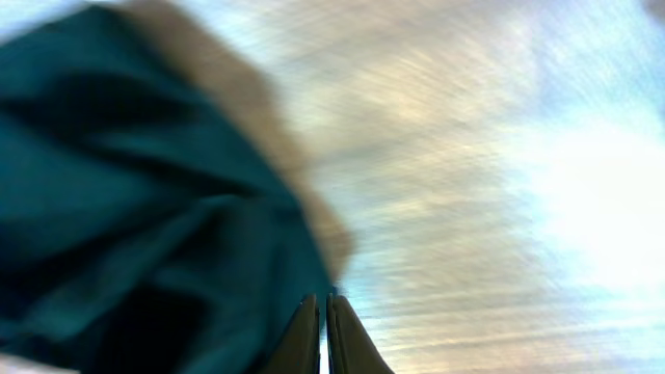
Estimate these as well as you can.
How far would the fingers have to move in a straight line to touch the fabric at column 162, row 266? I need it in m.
I estimate 0.19 meters.
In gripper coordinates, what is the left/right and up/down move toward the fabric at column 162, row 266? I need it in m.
It's 0.12 meters left and 0.08 meters down.
